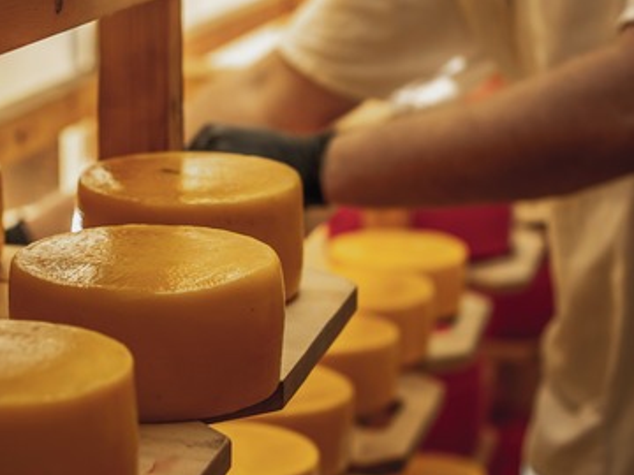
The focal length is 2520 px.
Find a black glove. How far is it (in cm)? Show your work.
Pixel: (273, 150)
Edge pixels: (199, 129), (321, 166)
Size in pixels = √((321 - 199)² + (166 - 129)²) = 127 px
Real size ≈ 15.5 cm
Depth = focal length · real size / size in pixels = 2520 · 15.5 / 127 = 307.6 cm
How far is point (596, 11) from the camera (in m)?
3.333
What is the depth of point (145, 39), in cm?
264.3
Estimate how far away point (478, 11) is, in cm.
359.9
